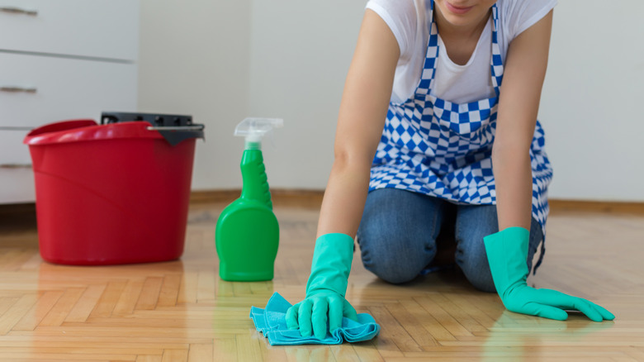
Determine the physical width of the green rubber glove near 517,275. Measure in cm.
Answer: 12.1 centimeters
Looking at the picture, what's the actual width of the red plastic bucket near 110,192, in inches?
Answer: 11.5 inches
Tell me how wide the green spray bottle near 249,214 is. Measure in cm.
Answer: 9.7 centimeters
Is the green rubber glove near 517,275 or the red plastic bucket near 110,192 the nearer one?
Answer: the green rubber glove
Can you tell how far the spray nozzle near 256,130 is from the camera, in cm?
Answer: 180.1 centimeters
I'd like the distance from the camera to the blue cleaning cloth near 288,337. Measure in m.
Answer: 1.401 meters
